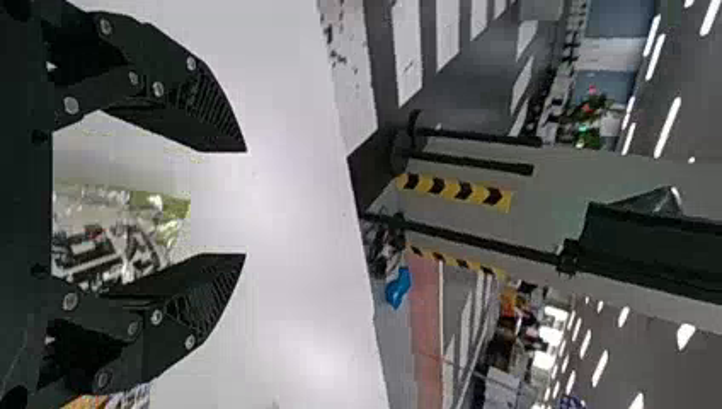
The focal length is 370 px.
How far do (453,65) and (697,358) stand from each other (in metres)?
4.572

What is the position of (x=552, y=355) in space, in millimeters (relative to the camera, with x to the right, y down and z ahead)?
(5768, 4605, 11052)

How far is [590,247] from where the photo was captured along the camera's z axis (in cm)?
145.8

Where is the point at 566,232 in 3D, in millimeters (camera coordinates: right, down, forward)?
(1229, 179, 2203)

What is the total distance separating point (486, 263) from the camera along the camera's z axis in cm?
266.0

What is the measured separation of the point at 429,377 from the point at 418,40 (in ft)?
14.057

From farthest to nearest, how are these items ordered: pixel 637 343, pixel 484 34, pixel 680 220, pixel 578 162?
pixel 637 343 > pixel 484 34 > pixel 578 162 > pixel 680 220

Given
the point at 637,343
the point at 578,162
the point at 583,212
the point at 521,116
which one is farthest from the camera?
the point at 521,116

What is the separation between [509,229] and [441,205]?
1.524ft

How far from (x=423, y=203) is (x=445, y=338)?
11.128 feet

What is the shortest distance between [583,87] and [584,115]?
3.903 m

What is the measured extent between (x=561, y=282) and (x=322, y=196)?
2381 mm

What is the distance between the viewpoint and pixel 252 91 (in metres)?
0.409

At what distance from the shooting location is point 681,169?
2337 mm

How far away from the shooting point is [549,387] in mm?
10450

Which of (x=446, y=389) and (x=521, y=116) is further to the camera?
(x=521, y=116)

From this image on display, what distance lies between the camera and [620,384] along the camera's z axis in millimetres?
6305

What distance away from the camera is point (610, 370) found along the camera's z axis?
694.2 centimetres

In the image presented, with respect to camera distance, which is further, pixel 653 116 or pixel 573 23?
pixel 573 23

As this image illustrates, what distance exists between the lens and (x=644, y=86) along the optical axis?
10177 mm

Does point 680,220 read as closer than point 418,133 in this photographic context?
Yes

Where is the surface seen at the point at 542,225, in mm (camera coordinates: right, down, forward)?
(1103, 140, 2243)

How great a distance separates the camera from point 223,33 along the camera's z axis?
14.27 inches
